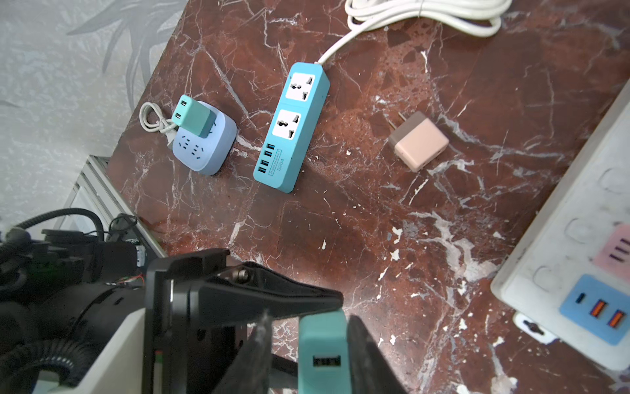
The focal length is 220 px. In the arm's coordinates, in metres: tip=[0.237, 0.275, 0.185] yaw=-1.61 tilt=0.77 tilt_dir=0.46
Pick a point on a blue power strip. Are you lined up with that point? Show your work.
Blue power strip: pixel (293, 125)
Where the gripper would land if it went straight down: (322, 310)
Error right in the picture ≈ -0.082 m
Error up in the picture ≈ 0.172 m
Picture right, in the arm's axes = (cos(yaw), sin(yaw)) = (cos(-1.61), sin(-1.61)) = (-0.039, -0.999)
Picture up, in the arm's axes = (-sin(yaw), cos(yaw)) = (0.999, -0.039)
Move = error right × picture right + error up × picture up = -0.082 × (-0.039, -0.999) + 0.172 × (0.999, -0.039) = (0.175, 0.075) m
New position = tip + move = (0.237, 0.275) + (0.175, 0.075) = (0.412, 0.350) m
Length of the move = √(0.175² + 0.075²) = 0.190 m
Lined up (within 0.02 m)? 0.190 ≥ 0.02, so no
